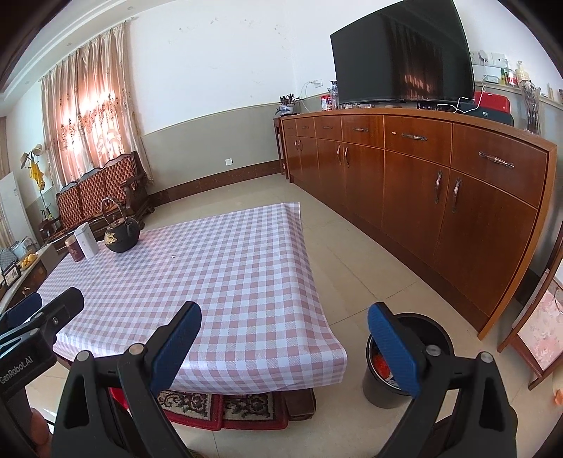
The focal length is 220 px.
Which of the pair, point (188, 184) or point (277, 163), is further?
point (277, 163)

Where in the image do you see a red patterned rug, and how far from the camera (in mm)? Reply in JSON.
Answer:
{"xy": [215, 409], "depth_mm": 460}

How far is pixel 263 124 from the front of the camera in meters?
2.518

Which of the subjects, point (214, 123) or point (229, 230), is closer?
point (229, 230)

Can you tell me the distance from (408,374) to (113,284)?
2.117 feet

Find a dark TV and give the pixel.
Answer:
(401, 53)

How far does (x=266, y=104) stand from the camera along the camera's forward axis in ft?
7.831

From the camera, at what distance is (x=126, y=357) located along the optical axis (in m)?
0.061

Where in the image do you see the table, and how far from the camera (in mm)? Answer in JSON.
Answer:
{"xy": [246, 268], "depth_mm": 439}

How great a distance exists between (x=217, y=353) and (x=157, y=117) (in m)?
2.923

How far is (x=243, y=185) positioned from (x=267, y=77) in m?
1.539

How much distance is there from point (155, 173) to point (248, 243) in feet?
8.696

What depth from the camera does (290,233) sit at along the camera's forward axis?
53.7 centimetres

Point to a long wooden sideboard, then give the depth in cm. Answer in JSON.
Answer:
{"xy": [422, 183], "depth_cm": 74.8}

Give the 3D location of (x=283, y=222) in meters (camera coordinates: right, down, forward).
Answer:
(-0.001, -0.057, 0.588)

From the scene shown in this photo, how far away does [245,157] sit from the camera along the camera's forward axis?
2.693m

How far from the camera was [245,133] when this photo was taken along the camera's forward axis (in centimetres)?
252.1

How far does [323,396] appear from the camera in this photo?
1.832 feet

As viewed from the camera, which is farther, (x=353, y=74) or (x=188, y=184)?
(x=188, y=184)

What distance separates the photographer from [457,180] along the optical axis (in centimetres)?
57.2

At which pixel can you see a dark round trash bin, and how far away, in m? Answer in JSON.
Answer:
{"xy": [387, 397], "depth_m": 0.407}

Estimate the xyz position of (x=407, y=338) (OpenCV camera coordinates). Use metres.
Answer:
(0.054, 0.042, 0.077)
